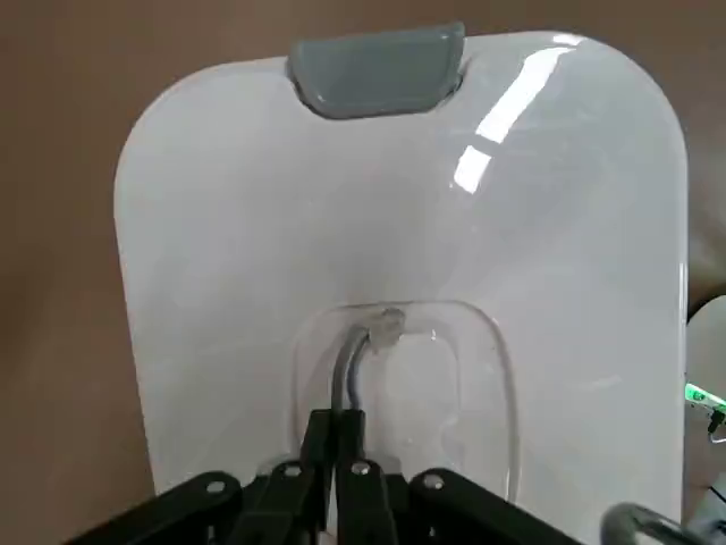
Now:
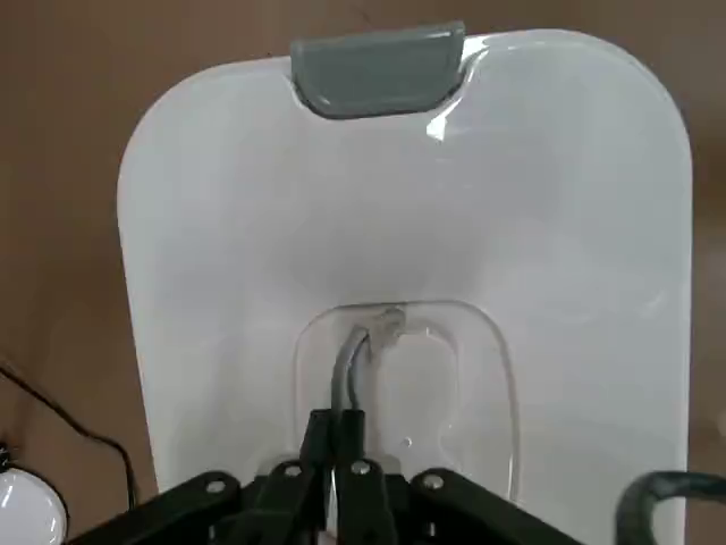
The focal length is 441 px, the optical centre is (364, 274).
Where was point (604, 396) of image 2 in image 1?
out of view
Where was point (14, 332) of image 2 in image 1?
out of view
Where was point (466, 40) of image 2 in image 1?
moved
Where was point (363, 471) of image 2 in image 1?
on the gripper
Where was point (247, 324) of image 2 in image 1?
hidden
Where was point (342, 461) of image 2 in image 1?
on the gripper
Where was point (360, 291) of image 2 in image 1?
hidden
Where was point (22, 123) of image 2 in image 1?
out of view
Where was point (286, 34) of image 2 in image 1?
hidden
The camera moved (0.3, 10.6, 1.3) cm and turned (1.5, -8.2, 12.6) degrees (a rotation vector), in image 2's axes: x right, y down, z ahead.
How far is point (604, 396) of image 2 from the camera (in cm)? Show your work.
Same point in image 1: out of view, so can't triangulate
Depth by eye ≈ 17.2 cm
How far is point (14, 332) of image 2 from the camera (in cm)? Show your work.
Same point in image 1: out of view, so can't triangulate
Depth by eye ≈ 44.0 cm
